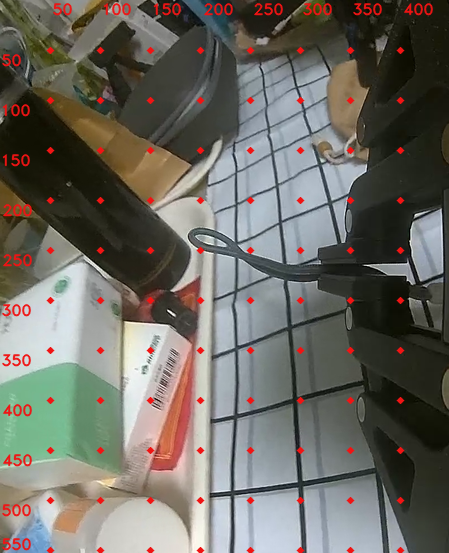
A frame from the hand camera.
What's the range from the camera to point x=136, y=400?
About 9.5 inches
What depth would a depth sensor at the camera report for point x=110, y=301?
About 10.8 inches
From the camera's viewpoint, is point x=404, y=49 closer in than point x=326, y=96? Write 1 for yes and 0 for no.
1
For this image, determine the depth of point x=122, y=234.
About 12.1 inches
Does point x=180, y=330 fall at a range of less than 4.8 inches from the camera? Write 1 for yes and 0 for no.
0
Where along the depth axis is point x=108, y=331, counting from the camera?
About 10.2 inches
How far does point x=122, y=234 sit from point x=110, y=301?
About 2.3 inches
